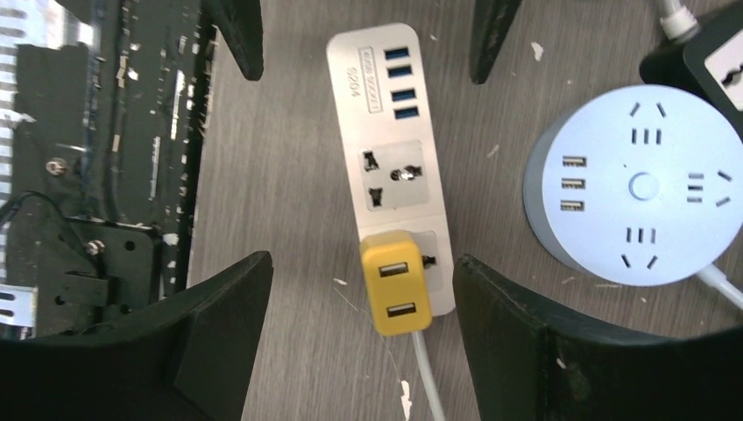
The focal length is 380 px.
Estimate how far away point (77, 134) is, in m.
0.23
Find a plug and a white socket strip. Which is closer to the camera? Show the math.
Plug: at (391, 252), depth ≈ 16.1 cm
White socket strip: at (375, 63), depth ≈ 19.7 cm
Comparison: 16.1 < 19.7
Answer: plug
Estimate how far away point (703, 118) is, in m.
0.20
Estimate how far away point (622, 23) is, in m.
0.22
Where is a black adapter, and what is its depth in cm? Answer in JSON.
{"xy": [697, 65], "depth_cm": 19.6}
